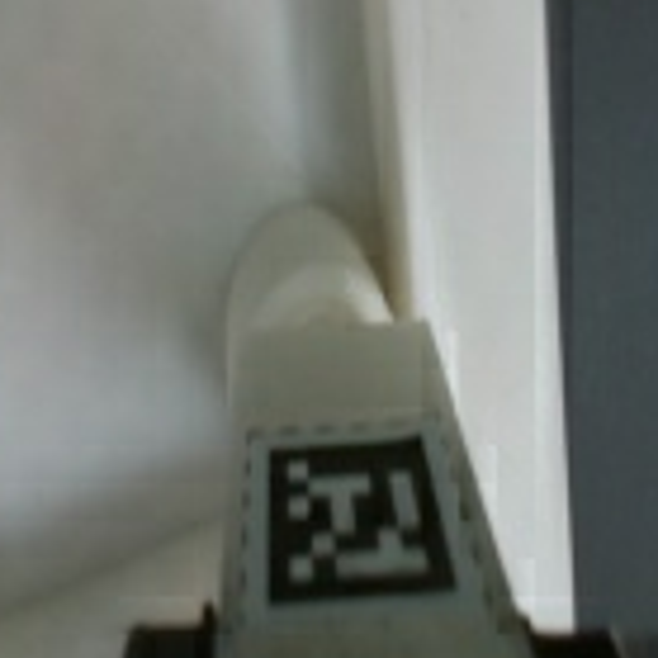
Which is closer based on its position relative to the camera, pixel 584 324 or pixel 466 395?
pixel 466 395

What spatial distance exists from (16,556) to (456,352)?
9.7cm

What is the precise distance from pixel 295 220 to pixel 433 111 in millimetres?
34

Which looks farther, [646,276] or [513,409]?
[646,276]

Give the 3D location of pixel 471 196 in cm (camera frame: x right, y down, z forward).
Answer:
(2.5, -1.3, 13.3)

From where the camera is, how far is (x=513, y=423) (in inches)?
5.65

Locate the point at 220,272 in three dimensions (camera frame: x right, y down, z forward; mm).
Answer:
(-23, -7, 156)

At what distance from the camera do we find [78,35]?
143 mm

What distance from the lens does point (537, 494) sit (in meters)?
0.147

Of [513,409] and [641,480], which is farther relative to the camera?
[641,480]

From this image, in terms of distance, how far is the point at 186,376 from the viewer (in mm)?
159

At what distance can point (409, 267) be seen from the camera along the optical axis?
0.135m

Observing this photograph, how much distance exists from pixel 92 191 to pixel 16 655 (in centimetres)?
5.5

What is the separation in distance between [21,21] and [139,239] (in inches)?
1.27

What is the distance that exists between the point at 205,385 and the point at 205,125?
32 mm

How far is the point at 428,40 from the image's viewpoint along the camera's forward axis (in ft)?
0.416

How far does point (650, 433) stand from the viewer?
18.2cm

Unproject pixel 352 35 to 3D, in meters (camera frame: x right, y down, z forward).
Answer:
(0.005, -0.034, 0.151)

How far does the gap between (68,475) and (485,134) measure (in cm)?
9.5

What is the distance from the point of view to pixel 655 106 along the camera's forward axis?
0.167 metres

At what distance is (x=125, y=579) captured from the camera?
16.1 cm
